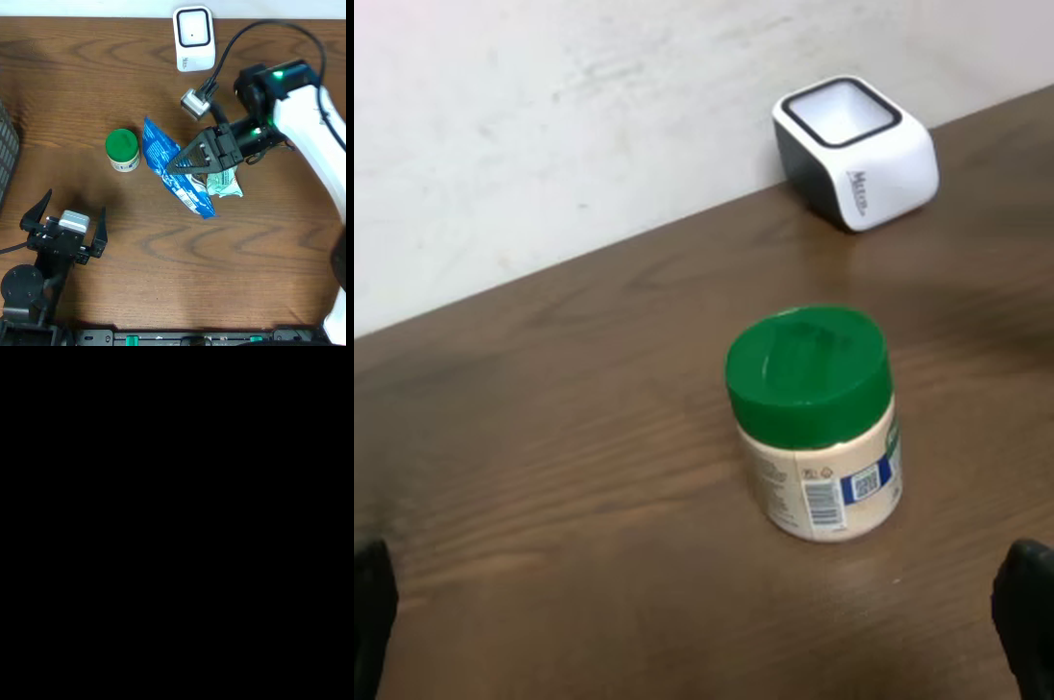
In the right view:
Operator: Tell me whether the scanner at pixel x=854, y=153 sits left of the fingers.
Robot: no
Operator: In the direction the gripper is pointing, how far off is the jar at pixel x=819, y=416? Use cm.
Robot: About 13 cm along the axis.
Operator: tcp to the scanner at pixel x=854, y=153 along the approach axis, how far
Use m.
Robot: The scanner at pixel x=854, y=153: 0.42 m.
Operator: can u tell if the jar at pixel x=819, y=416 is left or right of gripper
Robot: Right.
